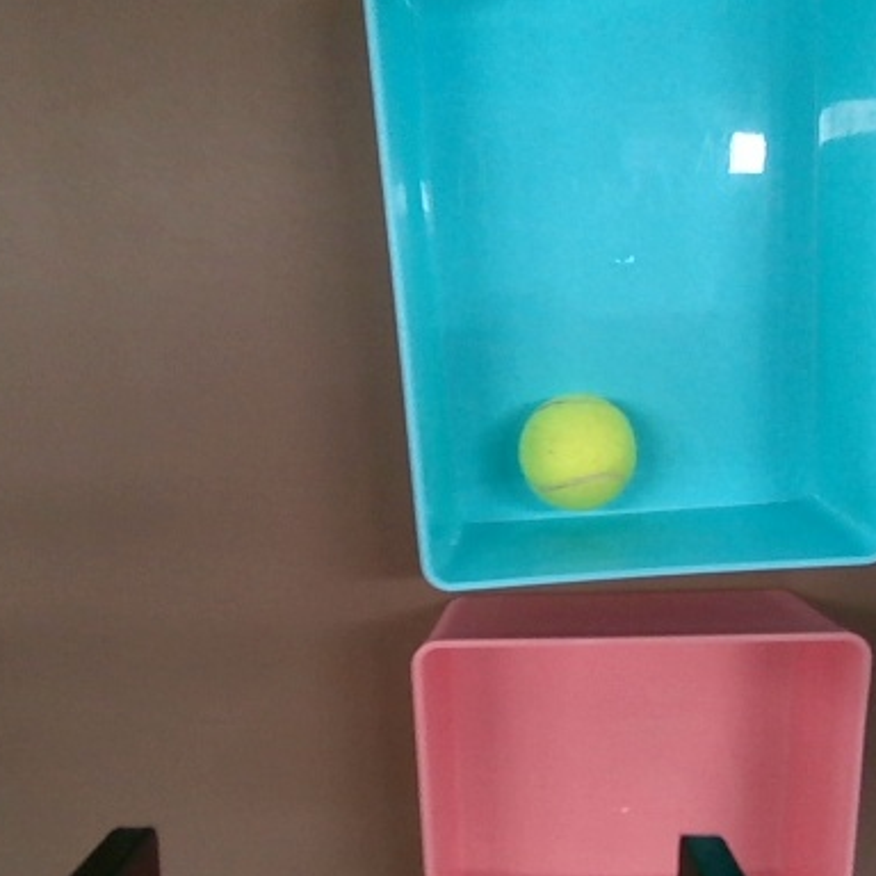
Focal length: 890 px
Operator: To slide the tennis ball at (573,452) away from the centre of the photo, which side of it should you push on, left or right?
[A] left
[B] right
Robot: [A]
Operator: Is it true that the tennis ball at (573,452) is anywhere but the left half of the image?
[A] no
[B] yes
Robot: [B]
